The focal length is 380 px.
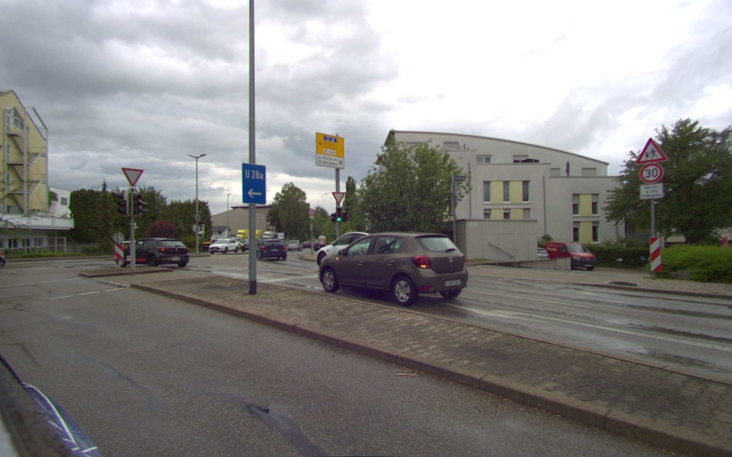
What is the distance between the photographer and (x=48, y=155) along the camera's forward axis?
151 ft

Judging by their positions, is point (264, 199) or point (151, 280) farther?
point (151, 280)

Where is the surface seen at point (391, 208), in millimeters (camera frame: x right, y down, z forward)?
(1709, -990, 20793)

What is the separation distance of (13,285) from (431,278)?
12.7m

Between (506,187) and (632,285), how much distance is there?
30.5 meters

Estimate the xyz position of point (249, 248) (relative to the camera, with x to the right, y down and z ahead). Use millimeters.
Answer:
(-14343, 2727, 49301)

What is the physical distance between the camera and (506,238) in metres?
21.7

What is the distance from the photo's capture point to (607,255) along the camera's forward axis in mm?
33739

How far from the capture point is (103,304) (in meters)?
8.11

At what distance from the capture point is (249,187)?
859cm

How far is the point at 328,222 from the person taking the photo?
127 ft

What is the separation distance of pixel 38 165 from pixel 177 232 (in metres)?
19.7

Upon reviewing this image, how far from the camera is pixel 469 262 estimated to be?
287 inches

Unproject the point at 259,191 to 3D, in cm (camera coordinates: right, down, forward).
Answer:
(-231, -79, 873)

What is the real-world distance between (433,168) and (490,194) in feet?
67.5

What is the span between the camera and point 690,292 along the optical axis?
9012 mm

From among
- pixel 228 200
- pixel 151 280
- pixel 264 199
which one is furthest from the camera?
pixel 228 200

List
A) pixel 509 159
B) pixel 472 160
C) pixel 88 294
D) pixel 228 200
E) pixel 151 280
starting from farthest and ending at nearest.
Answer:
pixel 228 200
pixel 509 159
pixel 472 160
pixel 151 280
pixel 88 294

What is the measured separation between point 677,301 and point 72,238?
6532cm

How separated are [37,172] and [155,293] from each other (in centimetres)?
5187

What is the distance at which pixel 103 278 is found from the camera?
13274 mm

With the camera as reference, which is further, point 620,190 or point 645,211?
point 620,190

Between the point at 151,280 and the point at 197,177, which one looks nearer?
the point at 151,280
